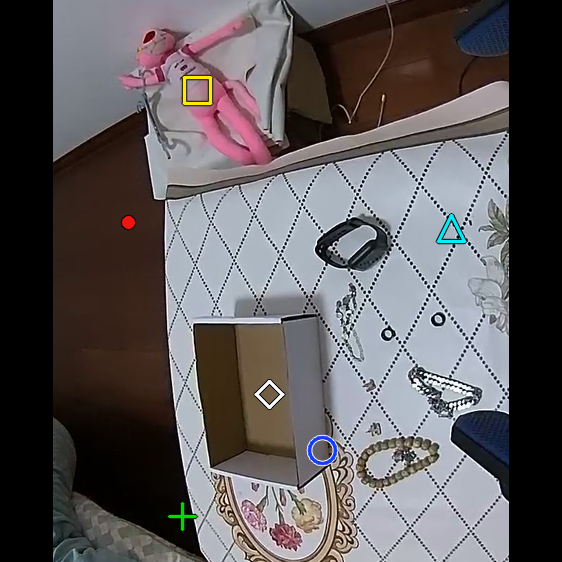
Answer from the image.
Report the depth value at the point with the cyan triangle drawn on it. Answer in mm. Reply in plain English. In camera coordinates, the point with the cyan triangle drawn on it has a depth of 382 mm.
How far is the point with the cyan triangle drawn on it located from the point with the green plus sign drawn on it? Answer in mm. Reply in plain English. distance from the point with the cyan triangle drawn on it to the point with the green plus sign drawn on it is roughly 1274 mm
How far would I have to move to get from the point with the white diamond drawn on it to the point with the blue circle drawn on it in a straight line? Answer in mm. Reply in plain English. The real-world distance between the point with the white diamond drawn on it and the point with the blue circle drawn on it is approximately 93 mm.
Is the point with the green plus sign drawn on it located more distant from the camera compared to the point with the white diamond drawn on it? Yes.
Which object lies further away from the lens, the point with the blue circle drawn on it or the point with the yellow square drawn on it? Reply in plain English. Given the point with the blue circle drawn on it and the point with the yellow square drawn on it, the farther one from the lens is the point with the yellow square drawn on it.
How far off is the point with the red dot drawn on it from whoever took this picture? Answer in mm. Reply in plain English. Measured from the camera, the point with the red dot drawn on it is 1329 mm away.
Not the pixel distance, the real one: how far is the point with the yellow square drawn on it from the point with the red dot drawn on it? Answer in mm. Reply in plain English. A straight line from the point with the yellow square drawn on it to the point with the red dot drawn on it would be 625 mm long.
